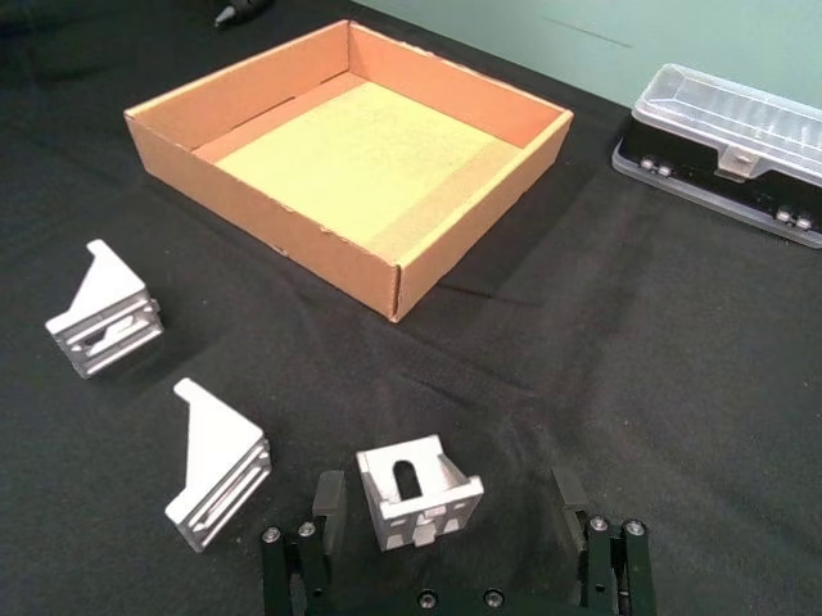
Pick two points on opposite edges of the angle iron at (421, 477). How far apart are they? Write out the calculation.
Physical size ≈ 3.7 cm
Edge pixels: (413, 441), (435, 538)
Size in the image = √((435 - 413)² + (538 - 441)²) = 99 px
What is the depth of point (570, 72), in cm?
71.7
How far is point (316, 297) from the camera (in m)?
0.268
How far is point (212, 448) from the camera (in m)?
0.175
